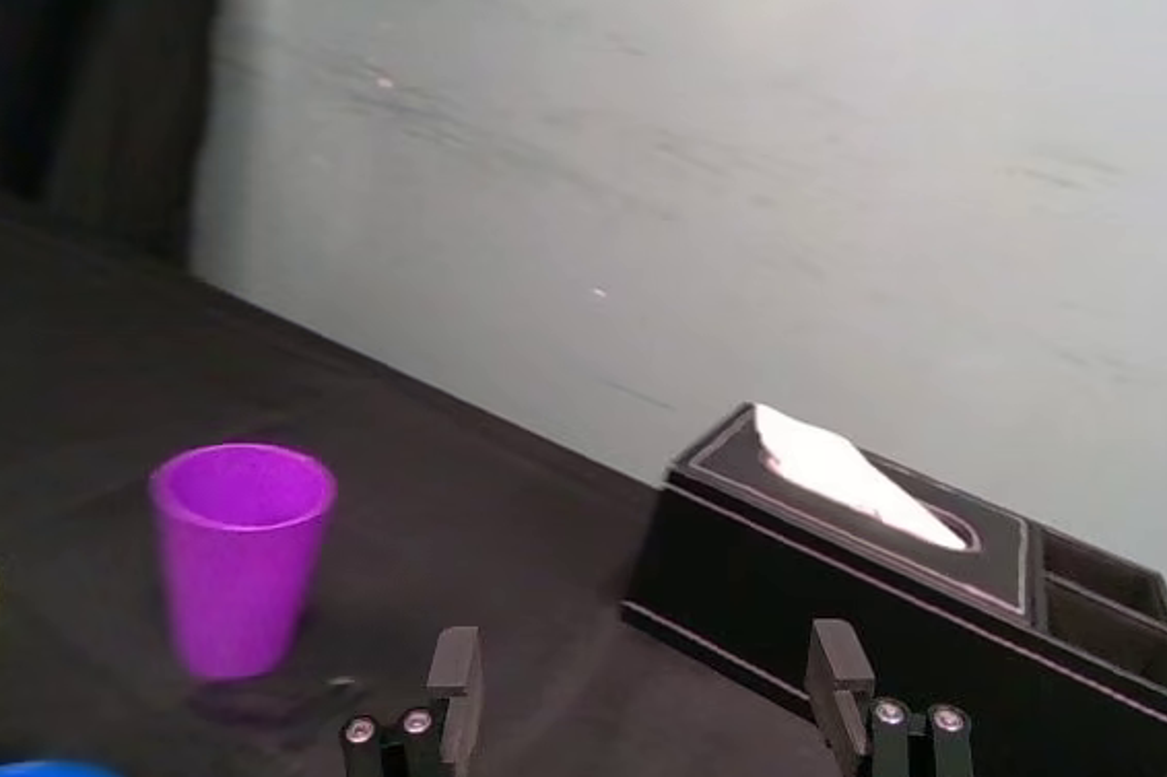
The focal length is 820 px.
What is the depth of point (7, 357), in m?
0.52
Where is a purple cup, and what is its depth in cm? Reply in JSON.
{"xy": [240, 508], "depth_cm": 35.1}
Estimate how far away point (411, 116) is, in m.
0.89
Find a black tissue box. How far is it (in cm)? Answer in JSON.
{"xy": [1036, 631], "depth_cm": 33.2}
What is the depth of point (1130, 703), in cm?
31.9
